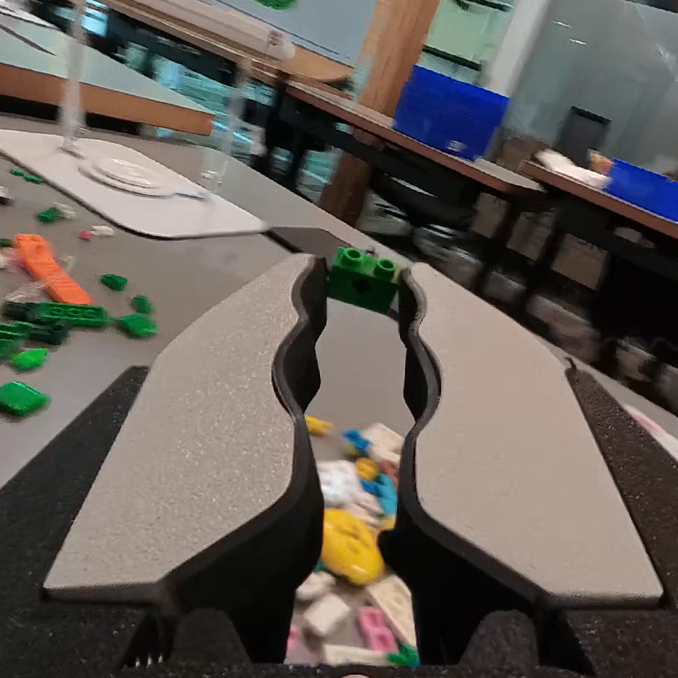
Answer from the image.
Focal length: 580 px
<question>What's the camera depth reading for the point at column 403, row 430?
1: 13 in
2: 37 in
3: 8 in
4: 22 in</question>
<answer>1: 13 in</answer>
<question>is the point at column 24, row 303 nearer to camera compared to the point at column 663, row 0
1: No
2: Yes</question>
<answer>2: Yes</answer>
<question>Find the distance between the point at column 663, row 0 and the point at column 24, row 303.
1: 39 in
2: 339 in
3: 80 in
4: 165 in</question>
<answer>4: 165 in</answer>
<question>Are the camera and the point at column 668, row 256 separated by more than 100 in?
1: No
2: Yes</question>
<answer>1: No</answer>
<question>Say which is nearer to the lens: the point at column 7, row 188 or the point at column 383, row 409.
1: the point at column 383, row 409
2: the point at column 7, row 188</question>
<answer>1: the point at column 383, row 409</answer>
